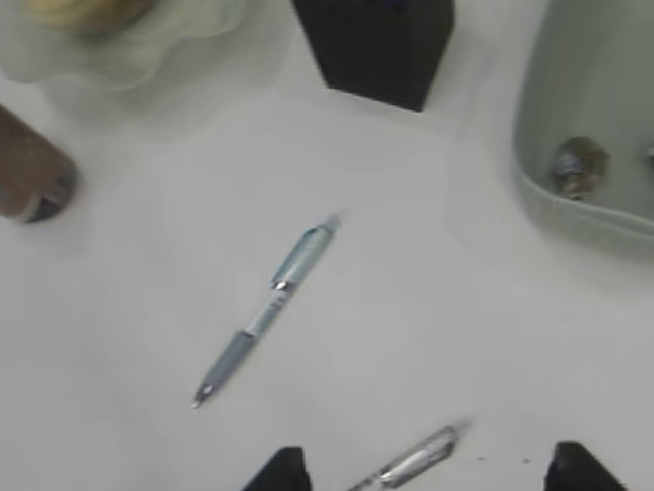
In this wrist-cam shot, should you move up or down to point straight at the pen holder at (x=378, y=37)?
Head up to aim at the pen holder at (x=378, y=37).
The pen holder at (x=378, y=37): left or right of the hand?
It's left for the pen holder at (x=378, y=37).
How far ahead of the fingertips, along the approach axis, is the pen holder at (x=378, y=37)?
347 millimetres ahead.
